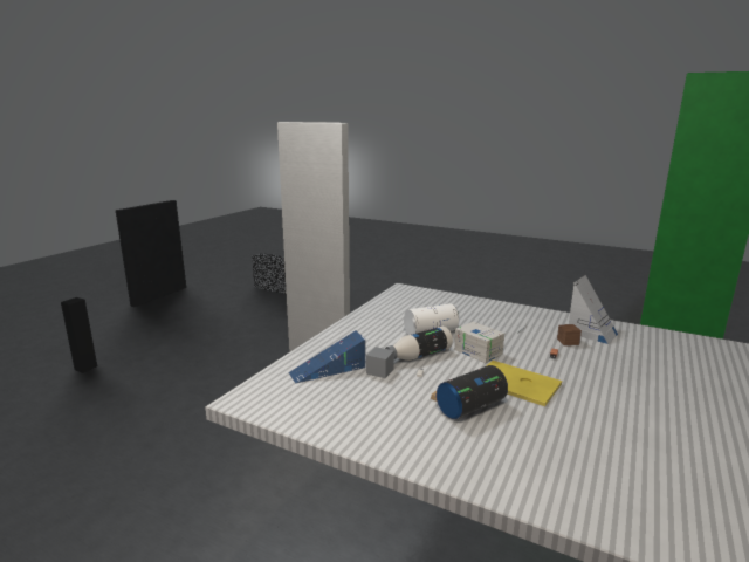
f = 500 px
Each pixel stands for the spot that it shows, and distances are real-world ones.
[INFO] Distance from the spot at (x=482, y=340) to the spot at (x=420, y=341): 0.132 m
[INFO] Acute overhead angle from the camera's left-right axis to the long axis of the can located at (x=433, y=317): 20 deg
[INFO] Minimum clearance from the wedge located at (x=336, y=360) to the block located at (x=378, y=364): 0.013 m
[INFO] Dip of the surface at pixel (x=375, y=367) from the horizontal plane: 90 deg
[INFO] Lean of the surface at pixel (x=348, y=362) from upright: 0 deg
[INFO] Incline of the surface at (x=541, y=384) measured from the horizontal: 0 deg
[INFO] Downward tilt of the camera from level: 18 deg
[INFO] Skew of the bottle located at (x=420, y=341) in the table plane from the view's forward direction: 58 deg
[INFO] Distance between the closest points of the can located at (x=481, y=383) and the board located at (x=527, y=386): 0.018 m
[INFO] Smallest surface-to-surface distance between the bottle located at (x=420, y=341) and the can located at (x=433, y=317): 0.030 m
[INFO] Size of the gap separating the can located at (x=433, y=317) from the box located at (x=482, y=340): 0.049 m
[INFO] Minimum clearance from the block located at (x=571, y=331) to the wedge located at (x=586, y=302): 0.025 m
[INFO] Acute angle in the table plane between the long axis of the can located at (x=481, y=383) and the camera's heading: 56 deg
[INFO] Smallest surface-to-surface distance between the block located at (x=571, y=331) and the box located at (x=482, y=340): 0.160 m
